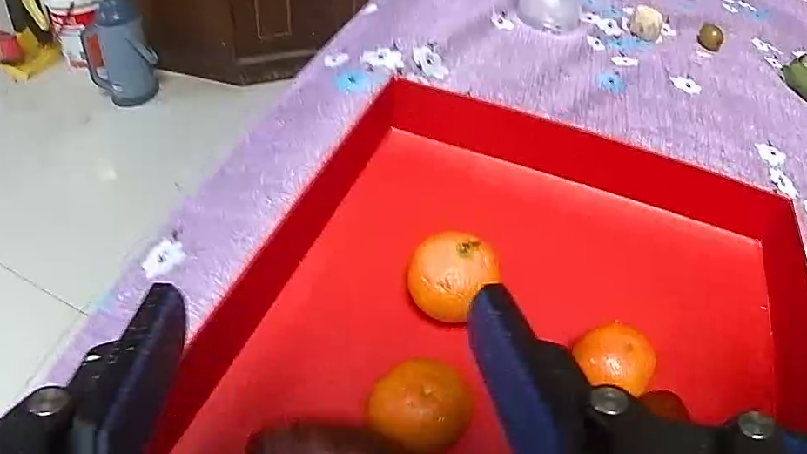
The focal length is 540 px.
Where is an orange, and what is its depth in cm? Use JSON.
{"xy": [449, 266], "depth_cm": 18.9}
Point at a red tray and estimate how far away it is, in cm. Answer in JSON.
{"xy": [599, 231], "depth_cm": 23.5}
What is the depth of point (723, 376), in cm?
16.8
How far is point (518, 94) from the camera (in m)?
0.33
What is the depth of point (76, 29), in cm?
159.2
